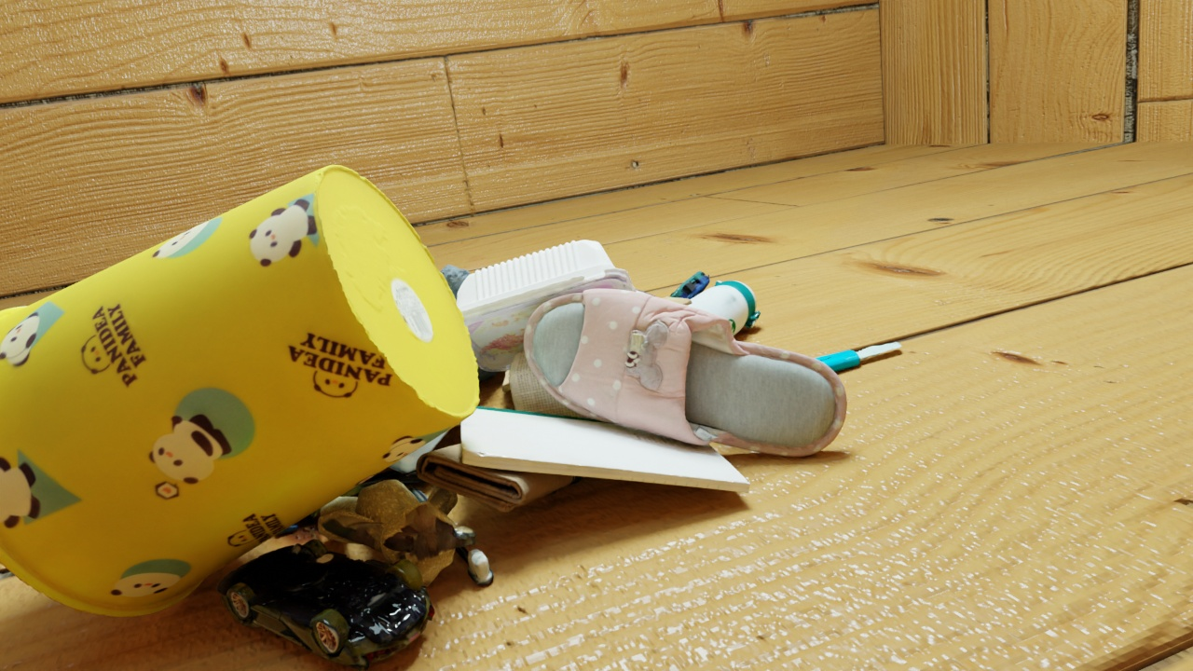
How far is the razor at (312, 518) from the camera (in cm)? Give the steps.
Opposite edges: (280, 534), (425, 496)
Real size parallel to the image plane: about 12.6 cm
Apparent size = sqrt((425 - 280)^2 + (534 - 496)^2) = 150 px
Focal length: about 860 px
Distance from the camera = focal length * real size / apparent size = 860 * 12.6 / 150 = 72.2 cm
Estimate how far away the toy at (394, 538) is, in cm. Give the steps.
Opposite edges: (316, 523), (488, 559)
Real size parallel to the image plane: about 12.5 cm
Apparent size = sqrt((488 - 316)^2 + (559 - 523)^2) = 176 px
Distance from the camera = focal length * real size / apparent size = 860 * 12.5 / 176 = 61.1 cm
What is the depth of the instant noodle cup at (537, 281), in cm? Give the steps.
Opposite edges: (478, 366), (626, 271)
Real size parallel to the image plane: about 16.6 cm
Apparent size = sqrt((626 - 478)^2 + (366 - 271)^2) = 176 px
Distance from the camera = focal length * real size / apparent size = 860 * 16.6 / 176 = 81.1 cm
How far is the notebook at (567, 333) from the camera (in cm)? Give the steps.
Opposite edges: (508, 376), (691, 294)
Real size parallel to the image plane: about 21.8 cm
Apparent size = sqrt((691 - 508)^2 + (376 - 294)^2) = 201 px
Distance from the camera = focal length * real size / apparent size = 860 * 21.8 / 201 = 93.3 cm
